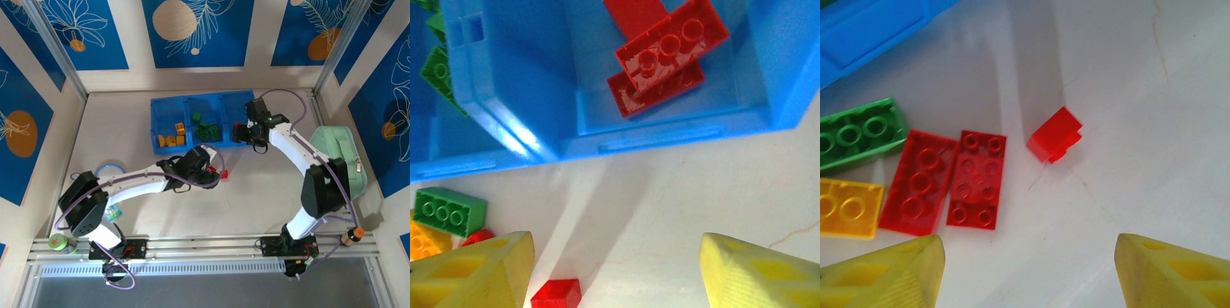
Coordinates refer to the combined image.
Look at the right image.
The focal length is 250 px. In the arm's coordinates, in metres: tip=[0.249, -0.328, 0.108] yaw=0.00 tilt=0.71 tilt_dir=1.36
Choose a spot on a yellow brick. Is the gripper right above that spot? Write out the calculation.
Yellow brick: at (845, 208)
Spot straight below the gripper: (1007, 232)
Error right in the picture ~ -0.100 m
Error up in the picture ~ 0.016 m
Picture right, in the arm's axes = (cos(yaw), sin(yaw)) = (cos(0.00), sin(0.00)) = (1.000, 0.000)
Picture up, in the arm's axes = (-sin(yaw), cos(yaw)) = (0.000, 1.000)
Move = error right * picture right + error up * picture up = -0.100 * (1.000, 0.000) + 0.016 * (0.000, 1.000) = (-0.100, 0.016) m
New position = tip + move = (0.249, -0.328) + (-0.100, 0.016) = (0.149, -0.312) m
Distance to move = sqrt((-0.100)**2 + 0.016**2) = 0.101 m
Lined up (within 0.02 m)? 0.101 >= 0.02, so no
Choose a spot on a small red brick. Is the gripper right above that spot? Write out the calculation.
Small red brick: at (1055, 136)
Spot straight below the gripper: (1007, 232)
Error right in the picture ~ 0.028 m
Error up in the picture ~ 0.062 m
Picture right, in the arm's axes = (cos(yaw), sin(yaw)) = (cos(0.00), sin(0.00)) = (1.000, 0.000)
Picture up, in the arm's axes = (-sin(yaw), cos(yaw)) = (0.000, 1.000)
Move = error right * picture right + error up * picture up = 0.028 * (1.000, 0.000) + 0.062 * (0.000, 1.000) = (0.028, 0.062) m
New position = tip + move = (0.249, -0.328) + (0.028, 0.062) = (0.277, -0.266) m
Distance to move = sqrt(0.028**2 + 0.062**2) = 0.068 m
Lined up (within 0.02 m)? 0.068 >= 0.02, so no
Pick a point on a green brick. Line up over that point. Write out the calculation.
Green brick: at (858, 131)
Spot straight below the gripper: (1007, 232)
Error right in the picture ~ -0.098 m
Error up in the picture ~ 0.063 m
Picture right, in the arm's axes = (cos(yaw), sin(yaw)) = (cos(0.00), sin(0.00)) = (1.000, 0.000)
Picture up, in the arm's axes = (-sin(yaw), cos(yaw)) = (0.000, 1.000)
Move = error right * picture right + error up * picture up = -0.098 * (1.000, 0.000) + 0.063 * (0.000, 1.000) = (-0.098, 0.063) m
New position = tip + move = (0.249, -0.328) + (-0.098, 0.063) = (0.151, -0.265) m
Distance to move = sqrt((-0.098)**2 + 0.063**2) = 0.117 m
Lined up already (within 0.02 m)? 0.117 >= 0.02, so no
